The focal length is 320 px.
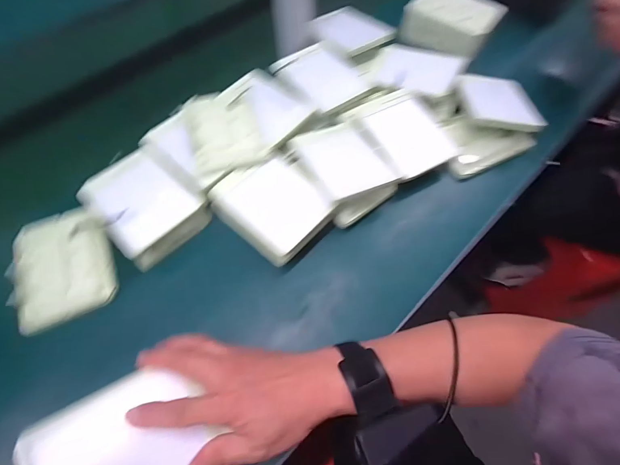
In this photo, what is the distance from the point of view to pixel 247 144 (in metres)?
0.428

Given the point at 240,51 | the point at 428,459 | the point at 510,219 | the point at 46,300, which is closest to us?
the point at 46,300

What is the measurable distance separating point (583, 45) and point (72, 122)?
0.969m

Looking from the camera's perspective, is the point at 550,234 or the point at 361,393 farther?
the point at 550,234

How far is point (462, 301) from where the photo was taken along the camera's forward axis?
1091mm

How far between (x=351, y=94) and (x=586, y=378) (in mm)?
428

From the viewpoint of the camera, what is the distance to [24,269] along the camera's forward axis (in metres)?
0.385

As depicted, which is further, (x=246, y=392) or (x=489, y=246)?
(x=489, y=246)

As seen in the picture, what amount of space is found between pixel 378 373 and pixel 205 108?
404mm

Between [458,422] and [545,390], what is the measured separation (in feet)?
1.796

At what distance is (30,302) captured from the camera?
14.59 inches

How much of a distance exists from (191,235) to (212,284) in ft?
0.227

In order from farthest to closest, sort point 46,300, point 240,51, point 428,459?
point 240,51 → point 428,459 → point 46,300

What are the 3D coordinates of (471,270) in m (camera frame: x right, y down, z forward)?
(0.500, 0.118, 1.001)

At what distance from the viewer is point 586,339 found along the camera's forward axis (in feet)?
0.868

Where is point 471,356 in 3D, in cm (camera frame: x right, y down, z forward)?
(14.0, 10.7, 28.0)

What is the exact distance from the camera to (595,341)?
260 mm

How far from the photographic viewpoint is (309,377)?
275 millimetres

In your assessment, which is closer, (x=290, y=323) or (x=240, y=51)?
(x=290, y=323)

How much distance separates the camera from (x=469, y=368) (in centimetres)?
27.8

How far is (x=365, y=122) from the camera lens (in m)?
0.469

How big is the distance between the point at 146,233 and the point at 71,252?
0.334 ft

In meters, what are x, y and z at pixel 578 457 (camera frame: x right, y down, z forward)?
(0.184, 0.154, 0.221)
